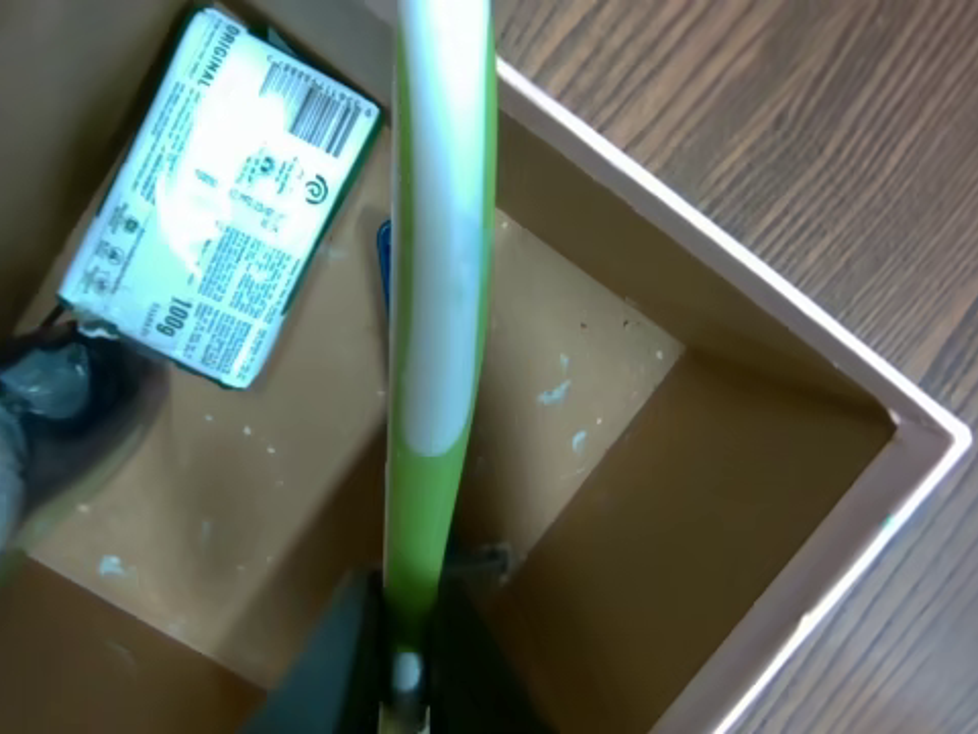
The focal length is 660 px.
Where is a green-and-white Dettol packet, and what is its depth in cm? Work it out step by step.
Location: (182, 278)
Endpoints: (151, 347), (292, 57)
Apparent span = √((292 − 151)² + (347 − 57)²) = 322 px
True span ≈ 8.5 cm
Depth = focal length × true span ÷ apparent span = 660 × 8.5 ÷ 322 = 17.4 cm
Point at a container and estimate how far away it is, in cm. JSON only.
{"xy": [712, 451], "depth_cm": 17.5}
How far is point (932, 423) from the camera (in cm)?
11.8
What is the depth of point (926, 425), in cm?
12.0
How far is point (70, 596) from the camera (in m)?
0.22
